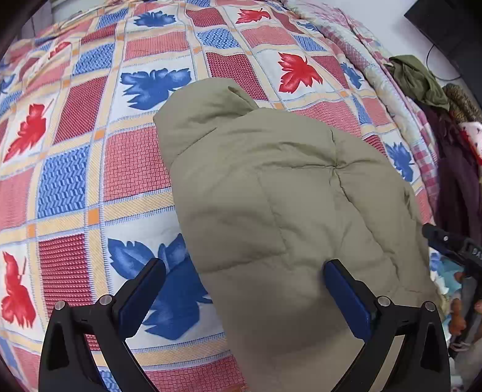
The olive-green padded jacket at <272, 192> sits 12.2 centimeters from the camera.
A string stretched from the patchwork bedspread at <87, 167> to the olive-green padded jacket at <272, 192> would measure 23.8 centimeters.
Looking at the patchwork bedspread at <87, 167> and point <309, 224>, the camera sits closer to point <309, 224>.
